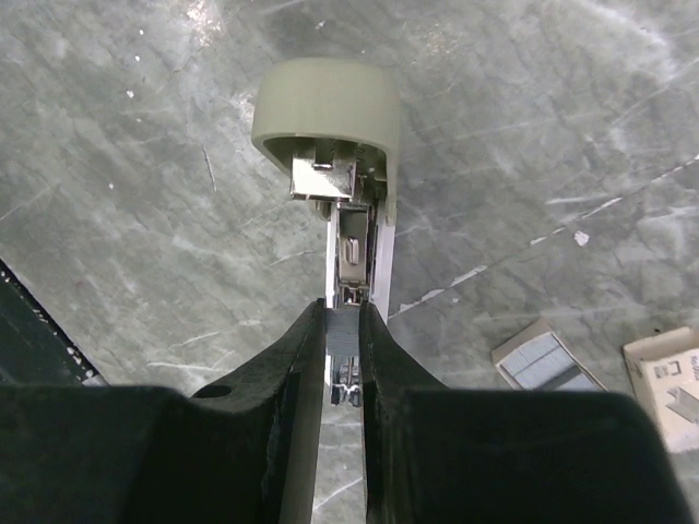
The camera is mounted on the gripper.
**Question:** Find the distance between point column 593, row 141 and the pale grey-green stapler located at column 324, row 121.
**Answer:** Around 5.7 in.

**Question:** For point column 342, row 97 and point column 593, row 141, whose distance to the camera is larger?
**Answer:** Point column 593, row 141.

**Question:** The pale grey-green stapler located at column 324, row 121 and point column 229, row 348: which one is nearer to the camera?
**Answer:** The pale grey-green stapler located at column 324, row 121.

